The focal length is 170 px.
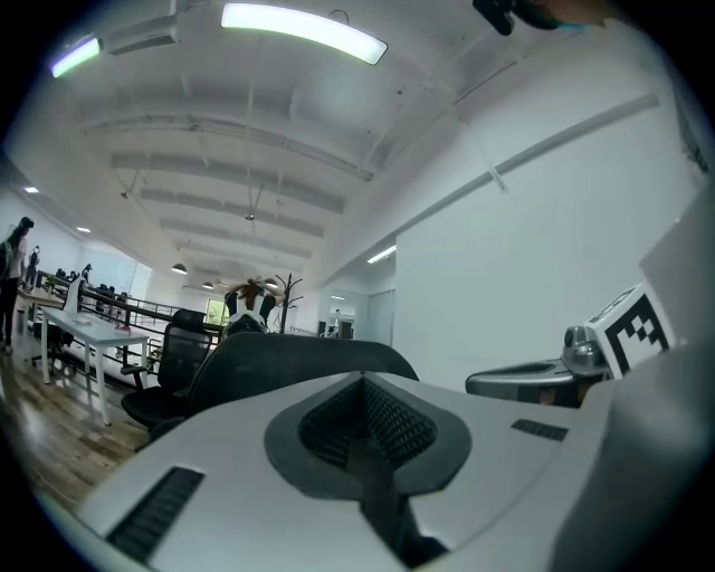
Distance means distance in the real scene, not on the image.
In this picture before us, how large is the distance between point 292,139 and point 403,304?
2.868 metres

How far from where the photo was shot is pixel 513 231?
2.359 ft

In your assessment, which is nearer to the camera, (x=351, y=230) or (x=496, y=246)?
(x=496, y=246)

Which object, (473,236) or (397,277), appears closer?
(473,236)

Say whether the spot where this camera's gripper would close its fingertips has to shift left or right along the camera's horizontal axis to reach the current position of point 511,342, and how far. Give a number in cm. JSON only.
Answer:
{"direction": "right", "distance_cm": 72.0}

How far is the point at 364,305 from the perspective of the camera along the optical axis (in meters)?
5.682

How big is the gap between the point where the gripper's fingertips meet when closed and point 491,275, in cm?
101.0

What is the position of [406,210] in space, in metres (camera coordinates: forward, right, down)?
(1.585, 0.434, -0.757)

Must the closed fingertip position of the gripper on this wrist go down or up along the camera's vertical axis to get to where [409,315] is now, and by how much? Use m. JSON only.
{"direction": "down", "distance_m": 0.190}

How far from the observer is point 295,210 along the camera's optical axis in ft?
13.278

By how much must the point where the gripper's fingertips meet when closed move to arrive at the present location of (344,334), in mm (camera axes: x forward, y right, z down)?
(2524, -295, 722)

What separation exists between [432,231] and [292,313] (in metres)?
5.443

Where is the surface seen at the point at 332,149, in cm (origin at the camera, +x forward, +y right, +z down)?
(221.1, -47.5, -215.1)

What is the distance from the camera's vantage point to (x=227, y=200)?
11.420ft

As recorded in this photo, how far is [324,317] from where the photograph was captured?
4.818m

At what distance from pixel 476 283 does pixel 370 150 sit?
245.3 cm

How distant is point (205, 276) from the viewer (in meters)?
5.169

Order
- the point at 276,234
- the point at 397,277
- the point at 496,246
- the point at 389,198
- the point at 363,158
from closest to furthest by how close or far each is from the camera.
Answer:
the point at 496,246, the point at 397,277, the point at 389,198, the point at 363,158, the point at 276,234

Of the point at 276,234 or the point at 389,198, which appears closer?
the point at 389,198

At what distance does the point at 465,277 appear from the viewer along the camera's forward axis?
96.9 cm

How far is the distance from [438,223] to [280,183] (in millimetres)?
3476

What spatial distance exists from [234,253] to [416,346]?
6765 mm

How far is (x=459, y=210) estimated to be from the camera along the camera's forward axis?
3.498 feet

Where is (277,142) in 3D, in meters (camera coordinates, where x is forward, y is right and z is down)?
(2.010, -1.327, -2.249)

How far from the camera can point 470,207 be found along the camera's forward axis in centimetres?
98.2

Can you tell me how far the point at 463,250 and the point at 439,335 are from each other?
1.925ft

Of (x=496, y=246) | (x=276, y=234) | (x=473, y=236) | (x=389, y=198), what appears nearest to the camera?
(x=496, y=246)
